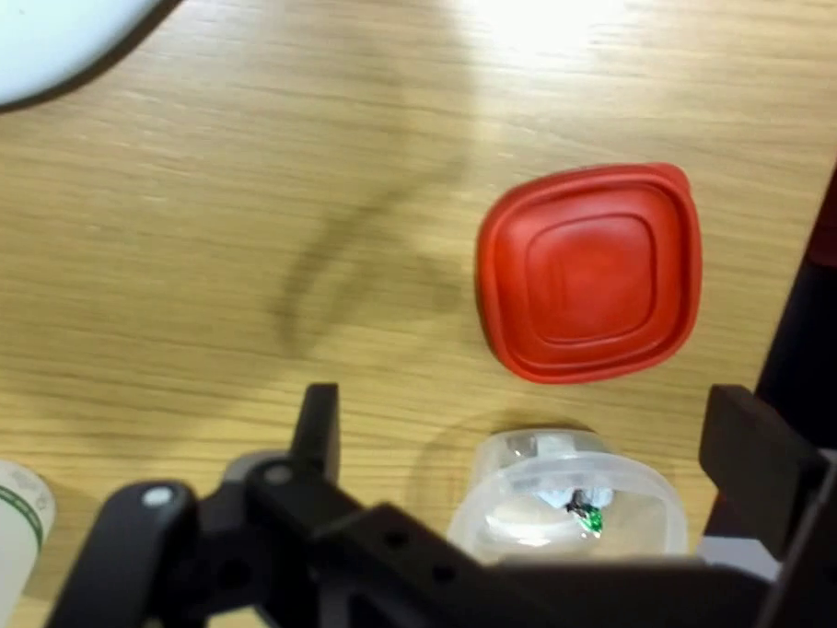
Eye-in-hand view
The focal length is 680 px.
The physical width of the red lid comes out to 11 centimeters.
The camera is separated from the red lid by 35 centimeters.
